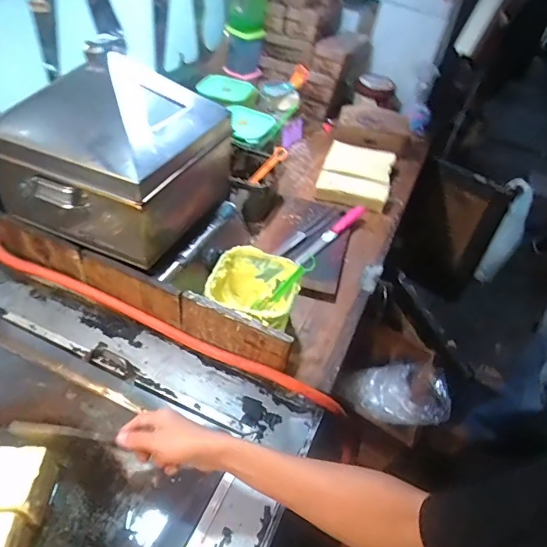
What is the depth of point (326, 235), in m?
0.991
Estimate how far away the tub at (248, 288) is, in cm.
78.0
